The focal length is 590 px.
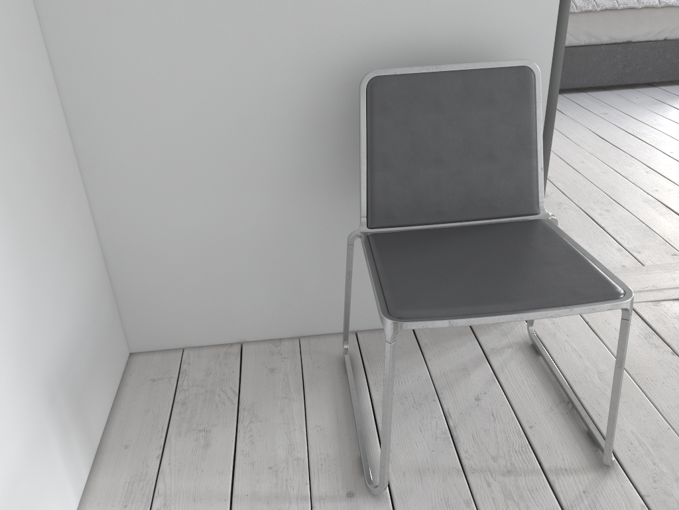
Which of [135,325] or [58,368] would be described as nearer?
[58,368]

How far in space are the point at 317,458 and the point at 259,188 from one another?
2.26 feet

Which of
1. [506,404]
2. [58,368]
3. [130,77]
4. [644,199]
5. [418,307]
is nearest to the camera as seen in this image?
[418,307]

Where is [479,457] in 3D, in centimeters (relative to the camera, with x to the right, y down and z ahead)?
(32, 47, 135)

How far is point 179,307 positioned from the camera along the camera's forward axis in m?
1.70

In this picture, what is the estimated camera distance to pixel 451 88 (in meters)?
1.34

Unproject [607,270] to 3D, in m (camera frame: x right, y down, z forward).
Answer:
(0.54, 0.04, 1.18)

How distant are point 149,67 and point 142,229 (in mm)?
426

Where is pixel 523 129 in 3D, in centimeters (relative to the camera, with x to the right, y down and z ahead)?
(43, -29, 138)

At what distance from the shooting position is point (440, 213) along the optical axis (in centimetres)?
141

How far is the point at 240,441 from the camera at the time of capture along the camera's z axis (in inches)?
56.3

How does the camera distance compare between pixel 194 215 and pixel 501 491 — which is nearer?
pixel 501 491

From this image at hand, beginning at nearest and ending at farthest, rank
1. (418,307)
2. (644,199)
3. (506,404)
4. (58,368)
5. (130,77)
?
1. (418,307)
2. (58,368)
3. (130,77)
4. (506,404)
5. (644,199)

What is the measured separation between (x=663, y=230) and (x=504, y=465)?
141 cm

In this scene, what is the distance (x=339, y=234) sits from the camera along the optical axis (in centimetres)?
163

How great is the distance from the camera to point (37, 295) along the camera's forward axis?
118cm

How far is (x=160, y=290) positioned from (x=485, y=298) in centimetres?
96

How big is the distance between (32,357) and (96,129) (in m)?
0.58

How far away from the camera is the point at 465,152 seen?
138 cm

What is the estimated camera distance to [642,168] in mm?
2837

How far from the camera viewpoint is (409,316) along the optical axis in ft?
3.49

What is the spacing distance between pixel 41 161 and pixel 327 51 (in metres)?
0.68

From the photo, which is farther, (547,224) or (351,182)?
(351,182)
